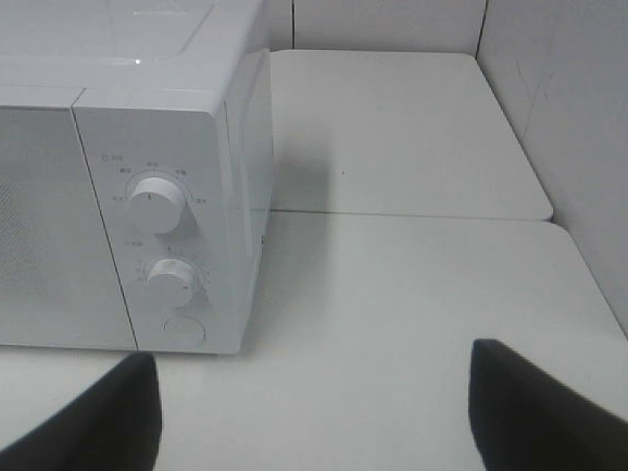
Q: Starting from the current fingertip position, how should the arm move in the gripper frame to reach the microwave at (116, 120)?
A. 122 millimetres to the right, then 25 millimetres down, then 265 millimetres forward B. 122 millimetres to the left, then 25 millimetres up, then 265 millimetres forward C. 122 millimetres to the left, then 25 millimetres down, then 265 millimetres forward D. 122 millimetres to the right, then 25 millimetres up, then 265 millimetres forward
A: B
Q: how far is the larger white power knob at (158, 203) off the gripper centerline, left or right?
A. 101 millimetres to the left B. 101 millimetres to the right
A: A
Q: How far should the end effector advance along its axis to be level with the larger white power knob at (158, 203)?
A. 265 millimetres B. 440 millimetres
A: A
